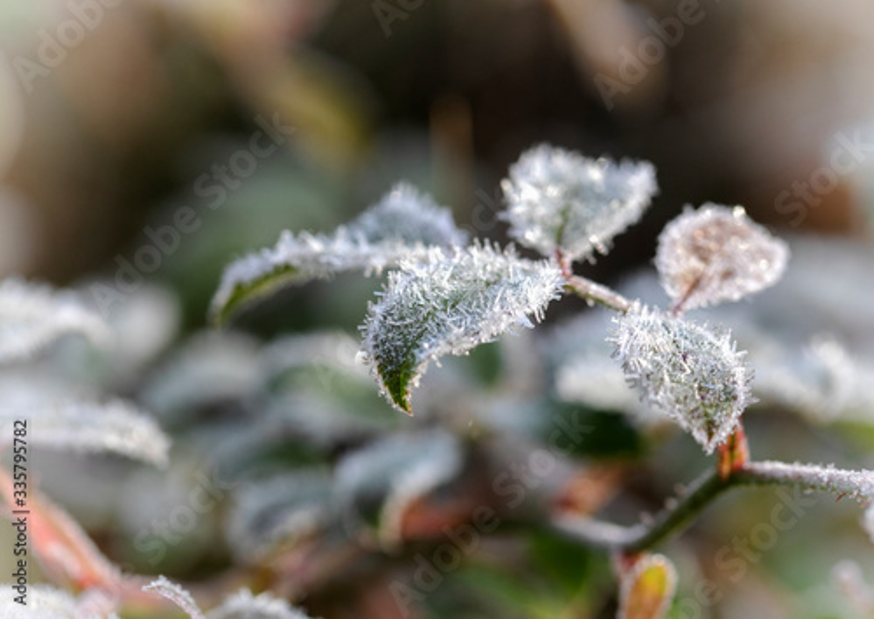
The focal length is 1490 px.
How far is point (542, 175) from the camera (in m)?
0.216
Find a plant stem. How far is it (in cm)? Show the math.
Position in the image: (589, 287)
Opposite edges: (556, 261), (626, 310)
Apparent size = sqrt((626 - 556)**2 + (310 - 261)**2) = 85 px
Actual size ~ 1.1 cm
Depth = focal length * actual size / apparent size = 1490 * 1.1 / 85 = 19.3 cm
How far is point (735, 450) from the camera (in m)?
0.197
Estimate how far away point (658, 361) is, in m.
0.179
